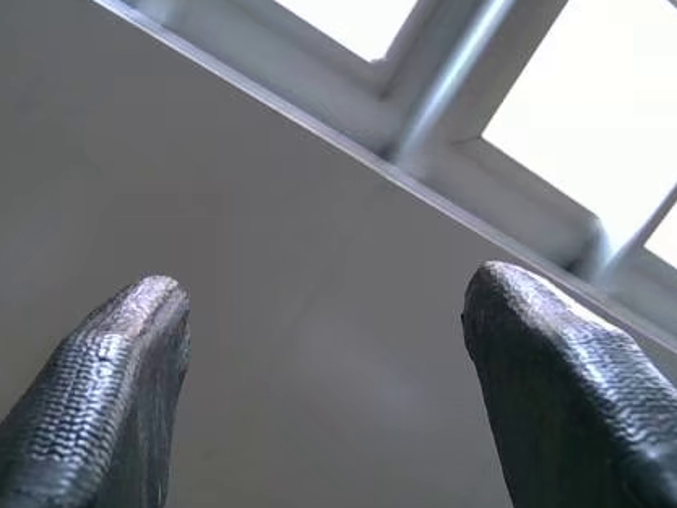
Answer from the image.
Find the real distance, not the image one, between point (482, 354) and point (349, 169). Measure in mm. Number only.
307
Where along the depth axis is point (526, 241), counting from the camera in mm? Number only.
554
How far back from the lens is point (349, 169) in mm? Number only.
398
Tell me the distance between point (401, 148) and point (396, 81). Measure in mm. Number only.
48
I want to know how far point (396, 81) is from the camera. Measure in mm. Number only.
482
